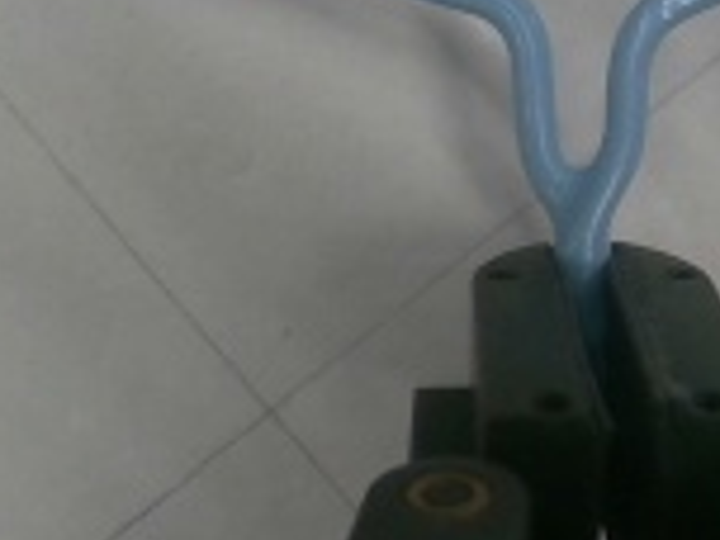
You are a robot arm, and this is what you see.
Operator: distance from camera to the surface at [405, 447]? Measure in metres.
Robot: 0.127 metres
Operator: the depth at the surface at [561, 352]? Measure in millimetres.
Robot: 79 millimetres
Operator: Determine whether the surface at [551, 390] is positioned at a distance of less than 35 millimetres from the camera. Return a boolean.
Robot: false
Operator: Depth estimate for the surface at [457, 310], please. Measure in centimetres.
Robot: 12.4 centimetres
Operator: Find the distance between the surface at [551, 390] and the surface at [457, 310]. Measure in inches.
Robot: 2.0 inches
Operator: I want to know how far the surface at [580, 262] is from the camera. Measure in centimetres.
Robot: 9.4 centimetres
